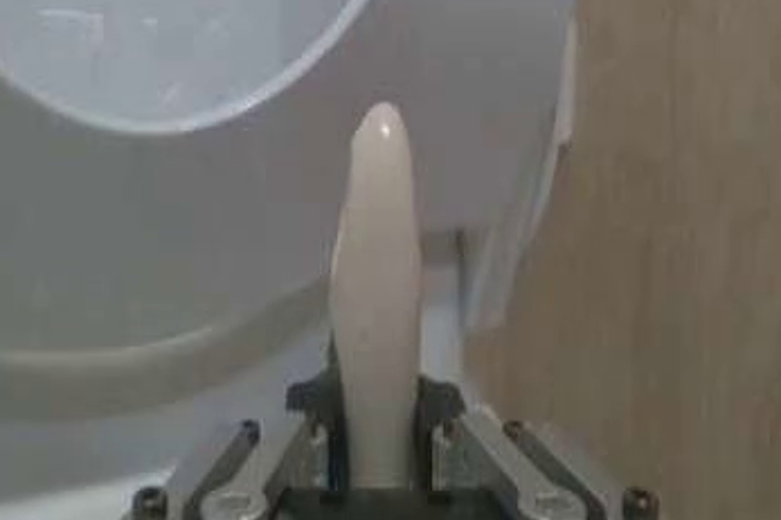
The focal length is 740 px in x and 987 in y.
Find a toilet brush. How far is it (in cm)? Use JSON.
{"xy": [374, 280], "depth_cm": 16.2}
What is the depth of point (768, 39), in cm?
56.5
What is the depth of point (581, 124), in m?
0.711
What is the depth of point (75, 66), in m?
0.297
